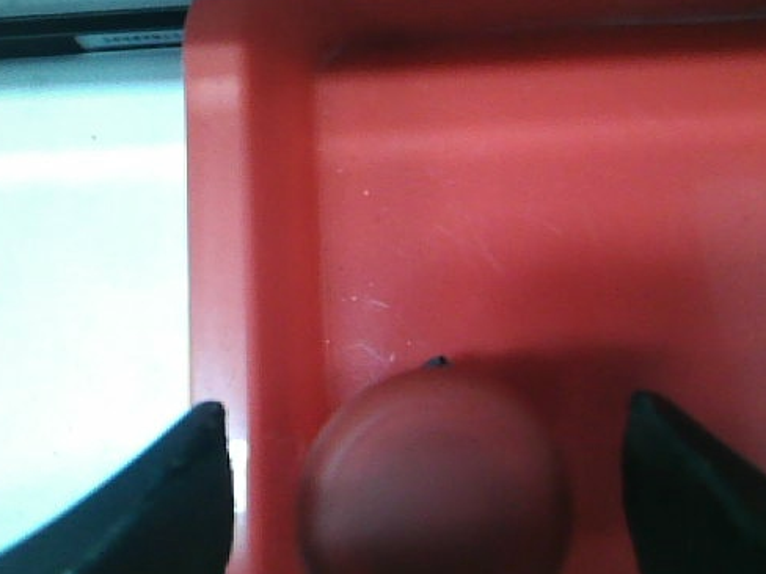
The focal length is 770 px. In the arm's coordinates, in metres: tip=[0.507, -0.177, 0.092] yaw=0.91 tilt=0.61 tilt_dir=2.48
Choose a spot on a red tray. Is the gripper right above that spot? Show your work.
Red tray: pixel (595, 192)
Going straight down, the gripper lands at: (444, 457)
Gap right in the image ~ 0.040 m
Gap up in the image ~ 0.061 m
Image right, in the arm's axes = (cos(yaw), sin(yaw)) = (cos(0.91), sin(0.91)) = (0.614, 0.790)
Image up, in the arm's axes = (-sin(yaw), cos(yaw)) = (-0.790, 0.614)
Move = gap right * image right + gap up * image up = 0.040 * (0.614, 0.790) + 0.061 * (-0.790, 0.614) = (-0.024, 0.069) m
Goal = tip + move = (0.507, -0.177) + (-0.024, 0.069) = (0.483, -0.108) m
Length of the move = sqrt((-0.024)**2 + 0.069**2) = 0.073 m
Lined up (within 0.02 m)? 0.073 >= 0.02, so no
